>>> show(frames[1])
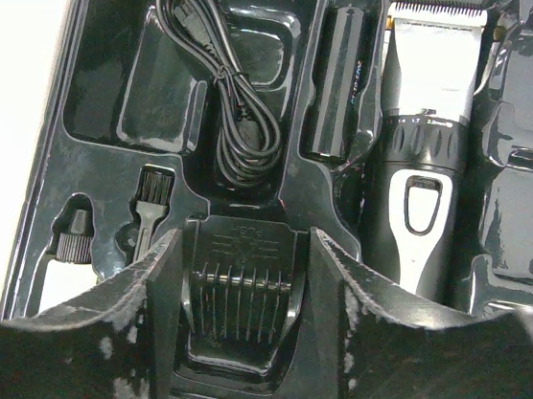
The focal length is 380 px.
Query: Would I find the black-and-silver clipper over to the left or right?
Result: Right
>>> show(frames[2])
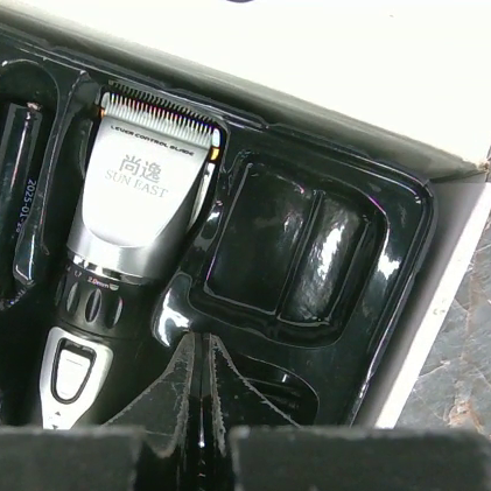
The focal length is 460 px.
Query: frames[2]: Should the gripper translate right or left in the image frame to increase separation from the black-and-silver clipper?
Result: Right
